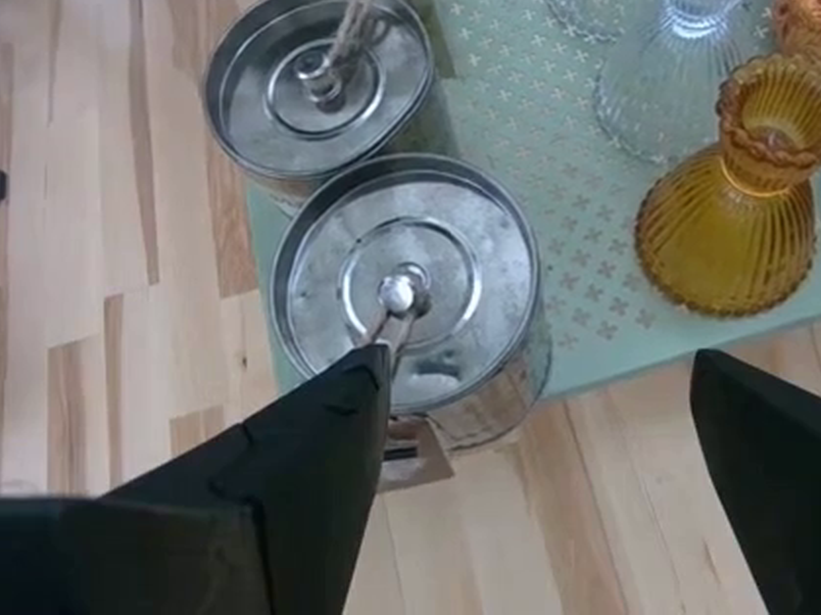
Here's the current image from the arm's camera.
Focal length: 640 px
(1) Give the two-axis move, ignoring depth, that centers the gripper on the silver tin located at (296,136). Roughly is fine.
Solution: Left: 7 cm, then up: 2 cm
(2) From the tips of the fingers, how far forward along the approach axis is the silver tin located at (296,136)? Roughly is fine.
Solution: Roughly 10 cm
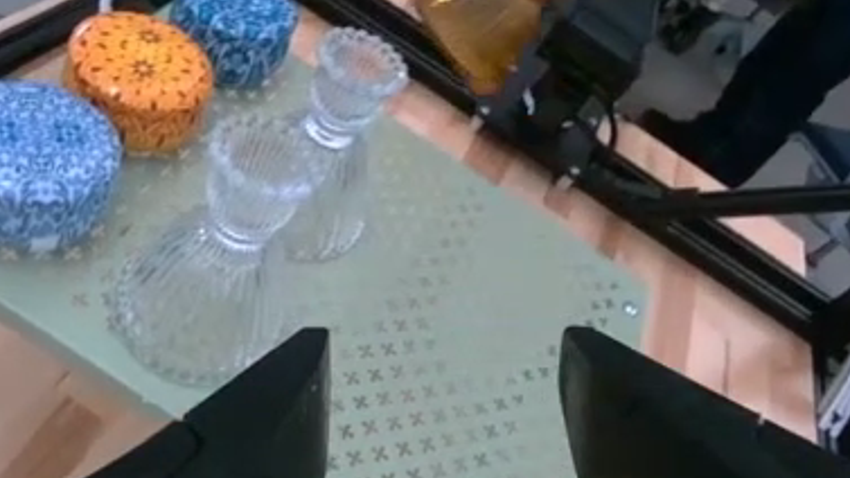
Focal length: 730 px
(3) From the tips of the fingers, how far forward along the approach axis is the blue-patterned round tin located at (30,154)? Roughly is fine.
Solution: Roughly 16 cm
